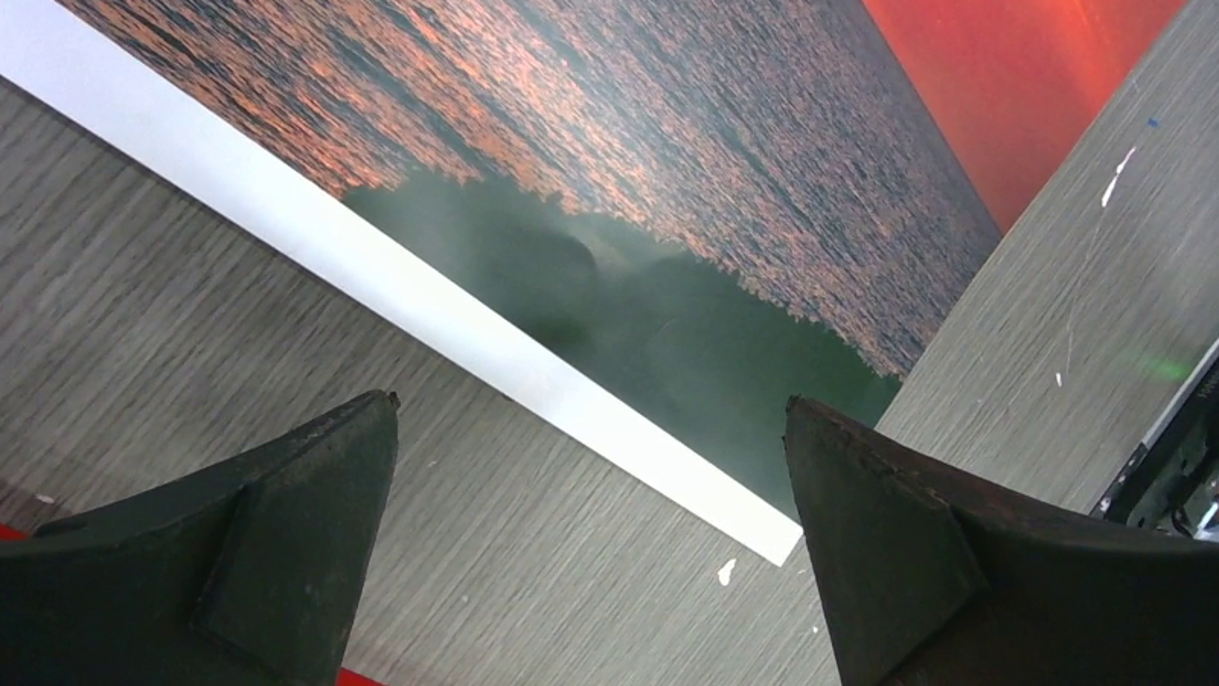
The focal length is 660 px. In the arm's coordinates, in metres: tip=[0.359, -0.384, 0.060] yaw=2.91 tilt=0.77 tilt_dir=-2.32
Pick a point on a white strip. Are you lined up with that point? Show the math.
White strip: at (19, 31)
Spot straight below the gripper: (541, 368)
Offset right in the image: about -0.098 m
Offset up in the image: about 0.075 m
Image right, in the arm's axes = (cos(yaw), sin(yaw)) = (cos(2.91), sin(2.91)) = (-0.973, 0.230)
Image up, in the arm's axes = (-sin(yaw), cos(yaw)) = (-0.230, -0.973)
Move = offset right * image right + offset up * image up = -0.098 * (-0.973, 0.230) + 0.075 * (-0.230, -0.973) = (0.078, -0.096) m
New position = tip + move = (0.359, -0.384) + (0.078, -0.096) = (0.437, -0.480) m
Distance to move = sqrt(0.078^2 + (-0.096)^2) = 0.124 m
Lined up (within 0.02 m)? 0.124 >= 0.02, so no
